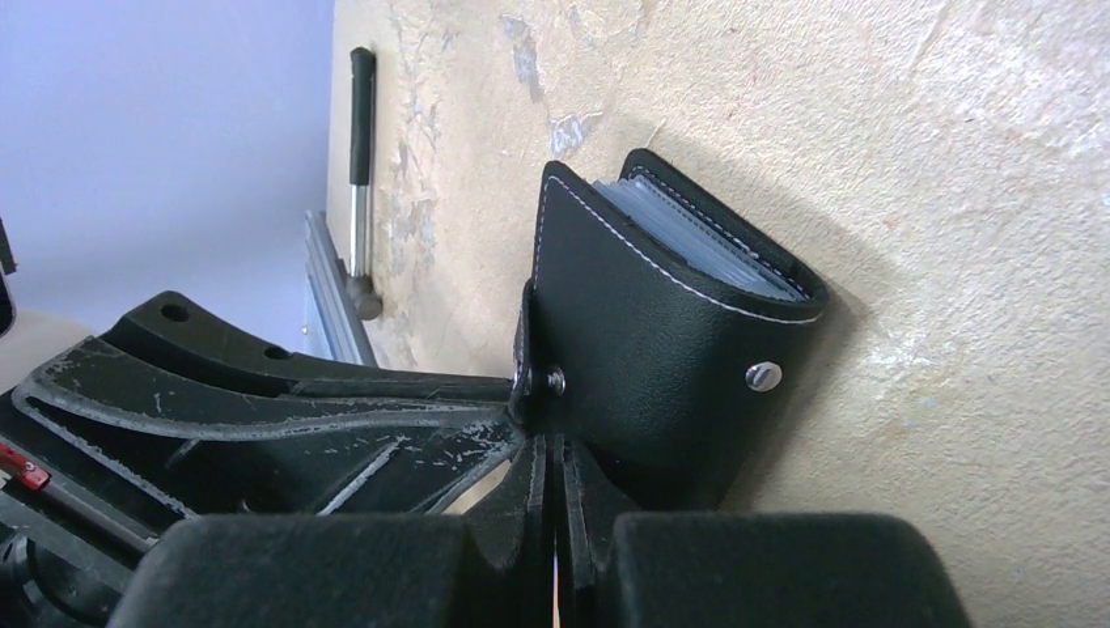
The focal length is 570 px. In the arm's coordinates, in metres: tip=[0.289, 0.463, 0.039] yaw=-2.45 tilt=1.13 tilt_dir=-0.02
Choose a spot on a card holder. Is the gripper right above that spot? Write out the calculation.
Card holder: pixel (668, 339)
Going straight down, the gripper lands at: (642, 440)
Error right in the image ≈ 0.039 m
Error up in the image ≈ 0.036 m
Image right, in the arm's axes = (cos(yaw), sin(yaw)) = (cos(-2.45), sin(-2.45)) = (-0.770, -0.638)
Image up, in the arm's axes = (-sin(yaw), cos(yaw)) = (0.638, -0.770)
Move = error right × image right + error up × image up = 0.039 × (-0.770, -0.638) + 0.036 × (0.638, -0.770) = (-0.007, -0.053) m
New position = tip + move = (0.289, 0.463) + (-0.007, -0.053) = (0.282, 0.410) m
Distance to move = √((-0.007)² + (-0.053)²) = 0.053 m
Lined up (within 0.02 m)? 0.053 ≥ 0.02, so no
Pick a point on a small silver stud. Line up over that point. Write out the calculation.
Small silver stud: pixel (765, 373)
Going straight down, the gripper lands at: (642, 440)
Error right in the image ≈ 0.053 m
Error up in the image ≈ 0.030 m
Image right, in the arm's axes = (cos(yaw), sin(yaw)) = (cos(-2.45), sin(-2.45)) = (-0.770, -0.638)
Image up, in the arm's axes = (-sin(yaw), cos(yaw)) = (0.638, -0.770)
Move = error right × image right + error up × image up = 0.053 × (-0.770, -0.638) + 0.030 × (0.638, -0.770) = (-0.022, -0.057) m
New position = tip + move = (0.289, 0.463) + (-0.022, -0.057) = (0.267, 0.406) m
Distance to move = √((-0.022)² + (-0.057)²) = 0.061 m
Lined up before moving (within 0.02 m)? 0.061 ≥ 0.02, so no
